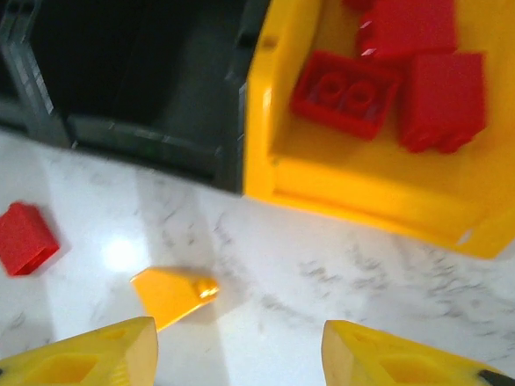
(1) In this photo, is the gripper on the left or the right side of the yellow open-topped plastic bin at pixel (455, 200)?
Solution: Left
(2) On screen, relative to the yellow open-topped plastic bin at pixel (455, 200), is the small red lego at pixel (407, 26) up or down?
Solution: Up
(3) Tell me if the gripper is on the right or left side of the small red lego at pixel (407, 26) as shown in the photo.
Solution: Left
